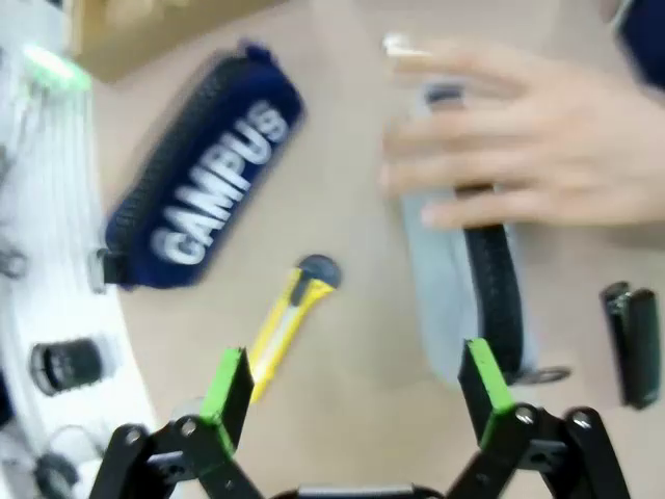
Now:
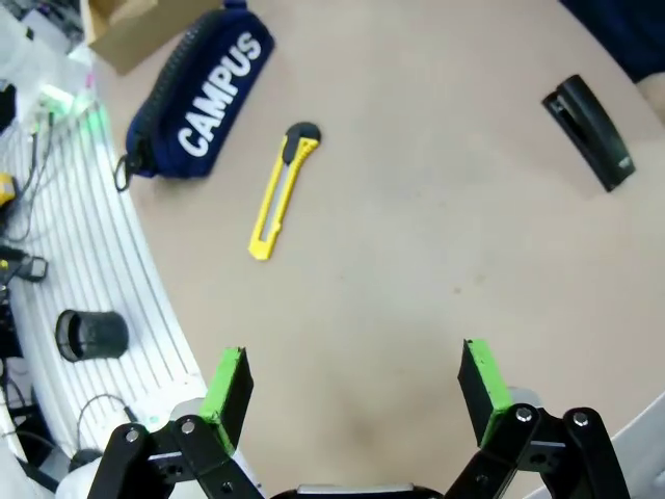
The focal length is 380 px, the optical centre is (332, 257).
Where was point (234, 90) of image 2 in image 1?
[244, 184]
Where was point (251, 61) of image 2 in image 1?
[272, 144]
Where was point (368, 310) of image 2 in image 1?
[346, 474]
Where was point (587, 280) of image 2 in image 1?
hidden
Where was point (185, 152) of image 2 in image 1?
[172, 260]
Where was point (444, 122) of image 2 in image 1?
hidden
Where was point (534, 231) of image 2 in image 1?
hidden
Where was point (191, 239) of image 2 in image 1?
[173, 347]
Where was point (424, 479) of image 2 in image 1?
out of view
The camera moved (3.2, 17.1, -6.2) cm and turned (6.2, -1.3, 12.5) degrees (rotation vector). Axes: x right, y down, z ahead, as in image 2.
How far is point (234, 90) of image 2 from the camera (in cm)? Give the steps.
In image 1: (244, 184)
Lens distortion: too large to triangulate
Estimated depth ≈ 38.2 cm
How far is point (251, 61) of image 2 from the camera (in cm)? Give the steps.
In image 1: (272, 144)
Lens distortion: too large to triangulate
Estimated depth ≈ 38.4 cm
